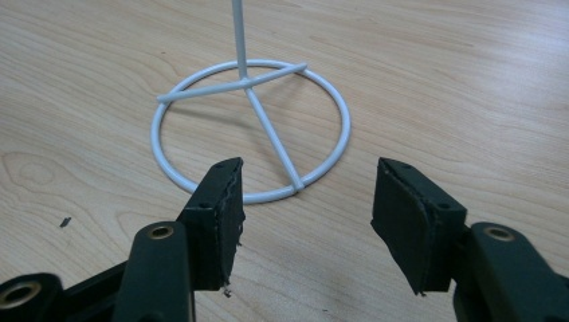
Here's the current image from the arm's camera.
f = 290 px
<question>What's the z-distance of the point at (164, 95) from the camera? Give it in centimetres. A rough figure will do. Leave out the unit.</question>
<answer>21</answer>
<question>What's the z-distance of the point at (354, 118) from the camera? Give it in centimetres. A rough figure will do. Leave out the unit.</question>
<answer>21</answer>
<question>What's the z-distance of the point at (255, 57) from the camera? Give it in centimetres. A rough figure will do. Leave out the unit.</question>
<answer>26</answer>
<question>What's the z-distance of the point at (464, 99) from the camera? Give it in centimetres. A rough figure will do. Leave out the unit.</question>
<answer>22</answer>
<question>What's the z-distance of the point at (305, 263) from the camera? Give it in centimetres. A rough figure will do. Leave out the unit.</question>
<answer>14</answer>
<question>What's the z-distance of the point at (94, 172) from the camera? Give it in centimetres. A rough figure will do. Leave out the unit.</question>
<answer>18</answer>
